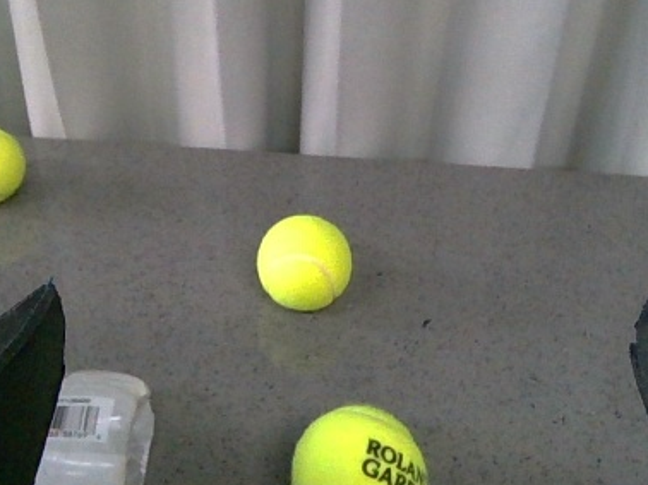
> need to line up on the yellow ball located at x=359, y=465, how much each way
The offset is 28 millimeters to the right and 217 millimeters down.
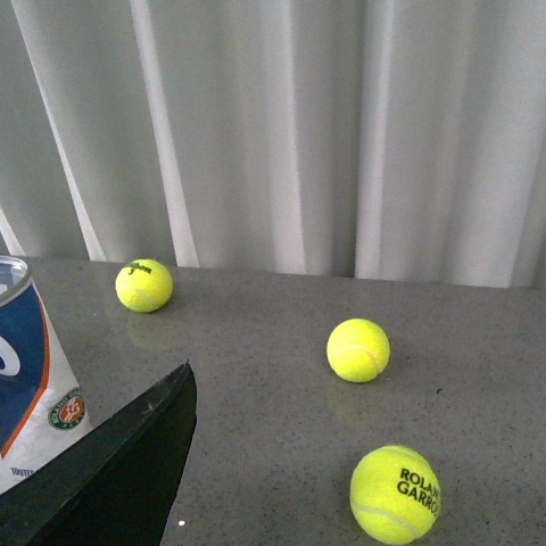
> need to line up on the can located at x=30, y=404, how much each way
The offset is 194 millimeters to the left and 130 millimeters down.
